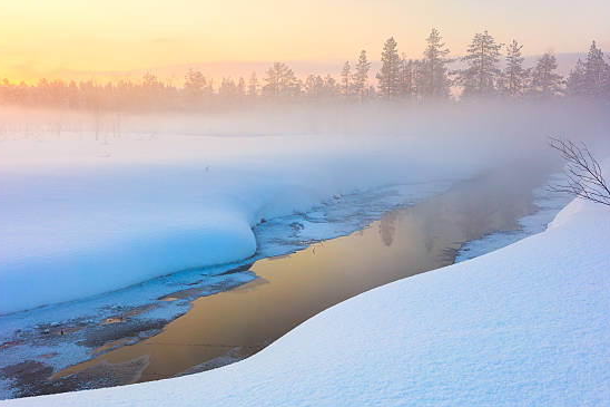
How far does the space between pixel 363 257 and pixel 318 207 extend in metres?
6.74

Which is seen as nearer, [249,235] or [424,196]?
[249,235]

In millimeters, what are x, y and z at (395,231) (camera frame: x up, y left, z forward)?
(-977, -3185, 15482)

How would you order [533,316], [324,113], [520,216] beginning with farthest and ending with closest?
[324,113] > [520,216] > [533,316]

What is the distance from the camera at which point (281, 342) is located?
17.3ft

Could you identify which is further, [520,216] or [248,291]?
[520,216]

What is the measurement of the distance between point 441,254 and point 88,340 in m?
9.10

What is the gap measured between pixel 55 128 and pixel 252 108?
35.4m

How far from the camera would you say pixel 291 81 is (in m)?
68.6

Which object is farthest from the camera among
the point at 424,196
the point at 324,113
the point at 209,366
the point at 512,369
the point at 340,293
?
the point at 324,113

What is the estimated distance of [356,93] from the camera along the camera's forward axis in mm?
65096

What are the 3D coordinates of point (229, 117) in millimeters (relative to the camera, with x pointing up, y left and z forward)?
(13122, 11512, 66516)

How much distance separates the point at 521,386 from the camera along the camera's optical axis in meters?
3.09

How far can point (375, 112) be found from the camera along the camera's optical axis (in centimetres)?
5631

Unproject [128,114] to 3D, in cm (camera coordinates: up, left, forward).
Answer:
(1490, 2953, 7228)

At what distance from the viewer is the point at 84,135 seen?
32.5 metres

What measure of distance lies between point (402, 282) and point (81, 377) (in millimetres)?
4927

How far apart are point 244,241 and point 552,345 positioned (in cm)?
955

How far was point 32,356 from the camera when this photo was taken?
6.95 m

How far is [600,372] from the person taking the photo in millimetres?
3131

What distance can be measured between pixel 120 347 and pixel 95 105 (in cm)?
7762

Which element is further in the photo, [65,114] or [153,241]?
[65,114]

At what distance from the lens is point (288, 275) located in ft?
35.5
